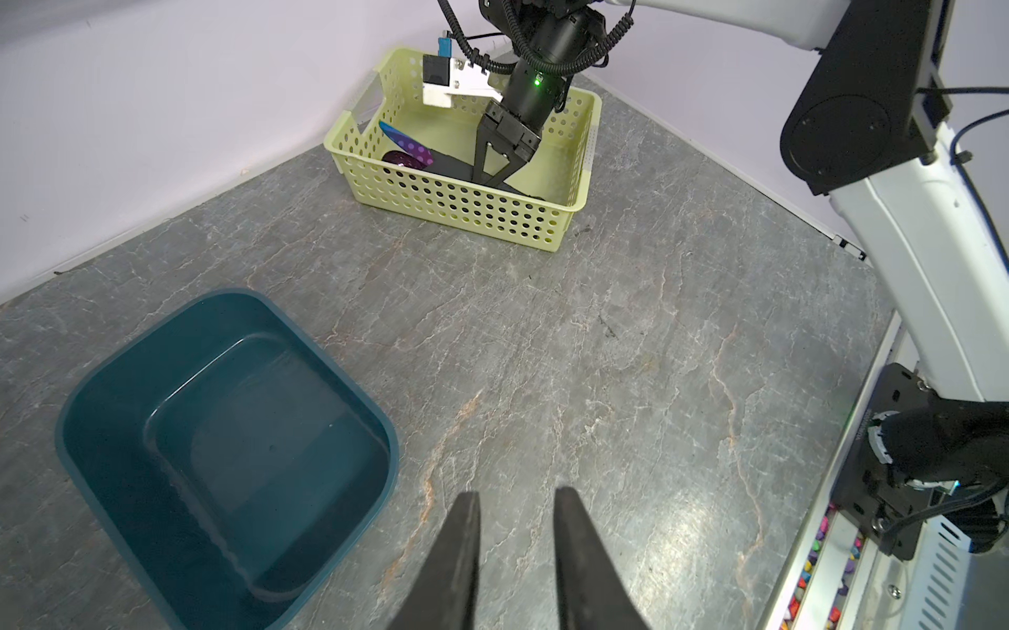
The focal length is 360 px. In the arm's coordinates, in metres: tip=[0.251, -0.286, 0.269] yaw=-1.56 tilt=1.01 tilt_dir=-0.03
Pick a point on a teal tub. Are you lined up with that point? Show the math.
Teal tub: pixel (109, 415)
Where the gripper would land if lowered vertically: (485, 533)
Gap right in the picture: about -0.311 m
Gap up in the picture: about 0.078 m
Picture right, in the arm's axes = (cos(yaw), sin(yaw)) = (cos(-1.56), sin(-1.56)) = (0.011, -1.000)
Picture up, in the arm's axes = (-sin(yaw), cos(yaw)) = (1.000, 0.011)
Move = gap right * picture right + gap up * picture up = -0.311 * (0.011, -1.000) + 0.078 * (1.000, 0.011) = (0.075, 0.312) m
Target = tip + move = (0.251, -0.286) + (0.075, 0.312) = (0.326, 0.026) m
Distance to move = sqrt(0.075^2 + 0.312^2) = 0.321 m
Lined up (within 0.02 m)? 0.321 >= 0.02, so no
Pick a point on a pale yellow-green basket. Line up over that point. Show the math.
Pale yellow-green basket: pixel (464, 201)
Where the gripper would land if lowered vertically: (485, 533)
Gap right in the picture: about -0.036 m
Gap up in the picture: about 0.308 m
Picture right, in the arm's axes = (cos(yaw), sin(yaw)) = (cos(-1.56), sin(-1.56)) = (0.011, -1.000)
Picture up, in the arm's axes = (-sin(yaw), cos(yaw)) = (1.000, 0.011)
Move = gap right * picture right + gap up * picture up = -0.036 * (0.011, -1.000) + 0.308 * (1.000, 0.011) = (0.308, 0.039) m
Target = tip + move = (0.251, -0.286) + (0.308, 0.039) = (0.559, -0.247) m
Distance to move = sqrt(0.308^2 + 0.039^2) = 0.310 m
Lined up already (within 0.02 m)? 0.310 >= 0.02, so no
